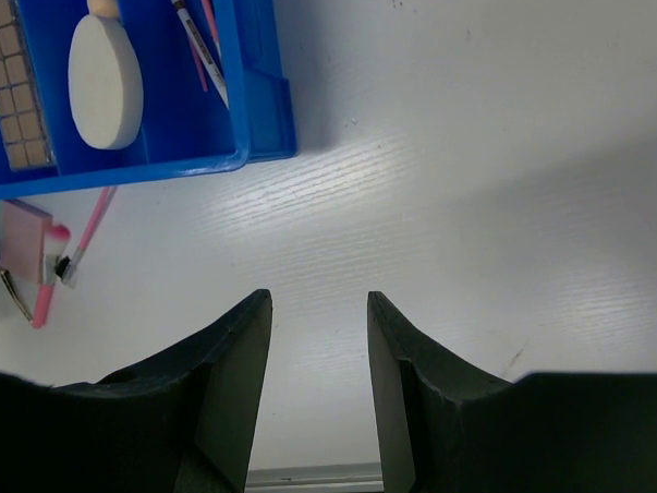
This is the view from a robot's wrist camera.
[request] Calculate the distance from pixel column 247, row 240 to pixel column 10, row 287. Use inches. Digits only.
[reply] 11.7
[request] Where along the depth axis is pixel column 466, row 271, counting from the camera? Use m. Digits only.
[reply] 0.301
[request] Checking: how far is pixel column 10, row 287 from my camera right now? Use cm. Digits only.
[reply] 45.7
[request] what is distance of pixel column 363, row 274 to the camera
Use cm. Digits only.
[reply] 32.6
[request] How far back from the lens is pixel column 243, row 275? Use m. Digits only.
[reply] 0.361
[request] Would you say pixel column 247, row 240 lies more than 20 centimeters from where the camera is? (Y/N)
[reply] Y
